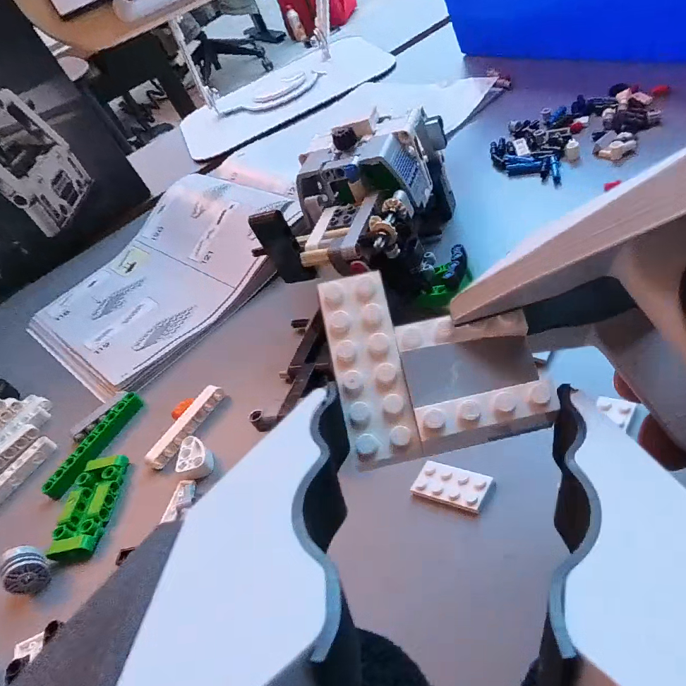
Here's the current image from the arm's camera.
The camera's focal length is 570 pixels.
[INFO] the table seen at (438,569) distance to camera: 198 mm.
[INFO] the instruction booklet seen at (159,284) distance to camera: 463 mm.
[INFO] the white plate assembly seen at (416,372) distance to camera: 134 mm.
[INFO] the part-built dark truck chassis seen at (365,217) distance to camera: 315 mm.
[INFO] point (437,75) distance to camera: 575 mm.
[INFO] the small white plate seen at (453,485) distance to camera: 220 mm.
